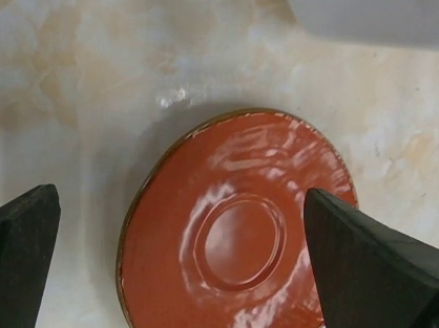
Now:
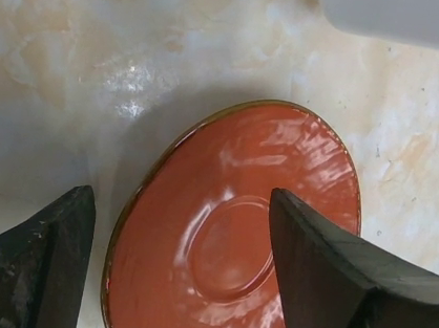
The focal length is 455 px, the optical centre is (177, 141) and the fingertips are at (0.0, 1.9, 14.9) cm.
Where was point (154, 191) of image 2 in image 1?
[154, 193]
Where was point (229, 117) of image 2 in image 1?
[217, 126]
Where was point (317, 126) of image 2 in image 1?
[303, 129]
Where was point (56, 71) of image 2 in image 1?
[68, 99]
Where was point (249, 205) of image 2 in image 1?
[247, 203]
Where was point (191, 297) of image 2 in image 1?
[199, 287]
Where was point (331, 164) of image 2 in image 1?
[320, 163]
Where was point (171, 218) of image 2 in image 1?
[173, 216]
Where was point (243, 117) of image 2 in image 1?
[230, 125]
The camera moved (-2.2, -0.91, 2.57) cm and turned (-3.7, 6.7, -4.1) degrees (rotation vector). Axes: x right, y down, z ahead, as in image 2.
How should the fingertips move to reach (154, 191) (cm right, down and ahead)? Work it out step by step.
Match in image 1: (154, 193)
Lens distortion: small
Corrected for the turn = (154, 193) rotated by (3.7, -6.7, 4.1) degrees = (98, 160)
Disparity in x = 98 - 154 = -56 px
Pixels from centre = 98 - 177 = -79 px
Depth = (focal length * move right - pixels from centre * move ahead) / disparity = (455 * (-2.2) - (-79) * 2.57) / (-56) = (-1001 - (-203.03)) / (-56) = -797.97 / (-56) = 14.2 cm
Right of the camera = (x - centre x) * depth / focal length = (154 - 177) * 14.2 / 455 = -0.7 cm
Down from the camera = (y - centre y) * depth / focal length = (191 - 141) * 14.2 / 455 = 1.6 cm
From the fingertips = (right, down, depth) - fingertips = (-0.7, 1.6, 14.2) - (0.0, 1.9, 14.9) = (-0.7, -0.3, -0.7) cm
Is that point where the fingertips would close? yes
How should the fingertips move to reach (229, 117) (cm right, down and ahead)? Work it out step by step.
Match in image 1: (217, 126)
Lens distortion: small
Corrected for the turn = (217, 126) rotated by (3.7, -6.7, 4.1) degrees = (166, 98)
Disparity in x = 166 - 229 = -63 px
Pixels from centre = 166 - 177 = -11 px
Depth = (focal length * move right - pixels from centre * move ahead) / disparity = (455 * (-2.2) - (-11) * 2.57) / (-63) = (-1001 - (-28.27)) / (-63) = -972.73 / (-63) = 15.4 cm
Right of the camera = (x - centre x) * depth / focal length = (229 - 177) * 15.4 / 455 = 1.8 cm
Down from the camera = (y - centre y) * depth / focal length = (117 - 141) * 15.4 / 455 = -0.8 cm
From the fingertips = (right, down, depth) - fingertips = (1.8, -0.8, 15.4) - (0.0, 1.9, 14.9) = (1.8, -2.7, 0.5) cm
Is that point where the fingertips would close? no
